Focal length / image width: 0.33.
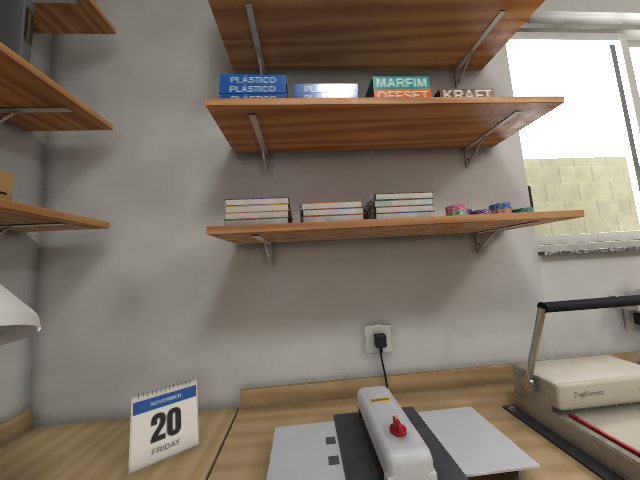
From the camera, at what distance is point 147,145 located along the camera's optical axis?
76.4 centimetres

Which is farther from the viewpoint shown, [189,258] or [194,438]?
[189,258]

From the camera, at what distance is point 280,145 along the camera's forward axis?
0.740 metres

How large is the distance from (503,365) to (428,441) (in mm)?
462

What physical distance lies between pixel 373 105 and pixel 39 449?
1160 millimetres

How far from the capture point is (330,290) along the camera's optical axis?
0.753 m

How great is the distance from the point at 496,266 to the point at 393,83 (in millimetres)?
669

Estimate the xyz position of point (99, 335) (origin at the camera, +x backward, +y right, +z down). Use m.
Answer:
(-0.694, -0.650, 0.281)

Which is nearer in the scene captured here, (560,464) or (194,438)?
(560,464)

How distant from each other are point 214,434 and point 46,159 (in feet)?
3.141

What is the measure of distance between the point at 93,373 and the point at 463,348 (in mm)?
1124

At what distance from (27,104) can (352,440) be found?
1099mm

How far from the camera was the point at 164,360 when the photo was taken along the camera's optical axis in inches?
27.52

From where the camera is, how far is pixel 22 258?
2.189 feet

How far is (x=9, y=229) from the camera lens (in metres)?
0.618

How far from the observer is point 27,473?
1.637ft

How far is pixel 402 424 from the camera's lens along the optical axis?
1.403 ft

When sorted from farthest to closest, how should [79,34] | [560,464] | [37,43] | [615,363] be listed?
1. [79,34]
2. [37,43]
3. [615,363]
4. [560,464]

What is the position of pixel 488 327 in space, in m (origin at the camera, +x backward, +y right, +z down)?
(-0.775, 0.554, 0.288)

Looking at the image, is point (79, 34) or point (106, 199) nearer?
point (106, 199)

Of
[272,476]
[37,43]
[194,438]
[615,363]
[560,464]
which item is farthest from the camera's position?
[37,43]

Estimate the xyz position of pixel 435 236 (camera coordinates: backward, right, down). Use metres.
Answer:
(-0.796, 0.390, -0.012)

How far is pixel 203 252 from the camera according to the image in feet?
2.427
